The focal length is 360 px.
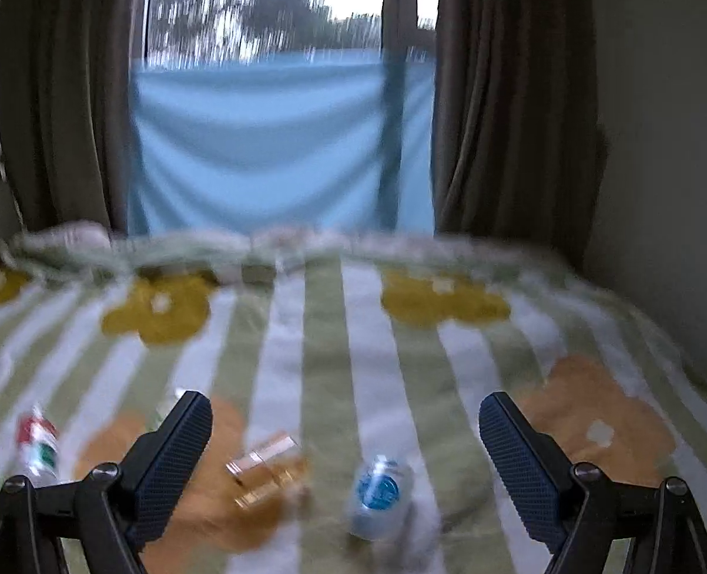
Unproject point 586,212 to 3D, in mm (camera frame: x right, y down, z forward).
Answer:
(776, -253, 1005)

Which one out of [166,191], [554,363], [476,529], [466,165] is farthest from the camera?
[166,191]

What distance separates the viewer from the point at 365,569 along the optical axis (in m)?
0.255

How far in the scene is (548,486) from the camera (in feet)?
0.224

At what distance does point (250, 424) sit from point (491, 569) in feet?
1.075

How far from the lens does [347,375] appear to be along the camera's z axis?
49.9cm

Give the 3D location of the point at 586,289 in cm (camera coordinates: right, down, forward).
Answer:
(50.0, 0.1, 66.0)

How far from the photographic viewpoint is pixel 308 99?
104.0cm

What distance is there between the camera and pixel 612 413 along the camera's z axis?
396mm

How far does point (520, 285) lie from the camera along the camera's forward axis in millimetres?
697

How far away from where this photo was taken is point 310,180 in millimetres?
1153

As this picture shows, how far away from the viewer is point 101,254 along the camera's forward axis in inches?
28.77

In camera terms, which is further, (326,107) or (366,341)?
(326,107)

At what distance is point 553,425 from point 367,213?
3.151ft

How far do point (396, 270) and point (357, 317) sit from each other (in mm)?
177

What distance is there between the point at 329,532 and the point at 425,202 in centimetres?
108.8

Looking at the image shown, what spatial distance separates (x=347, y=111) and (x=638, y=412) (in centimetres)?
111.1

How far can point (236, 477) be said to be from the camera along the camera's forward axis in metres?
0.296

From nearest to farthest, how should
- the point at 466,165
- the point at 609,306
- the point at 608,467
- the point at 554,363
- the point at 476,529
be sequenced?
the point at 476,529 → the point at 608,467 → the point at 554,363 → the point at 609,306 → the point at 466,165

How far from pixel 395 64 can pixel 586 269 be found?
94.7cm

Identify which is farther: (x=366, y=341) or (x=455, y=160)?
(x=455, y=160)

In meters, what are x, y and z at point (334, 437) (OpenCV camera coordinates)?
(-0.022, 0.180, 0.407)
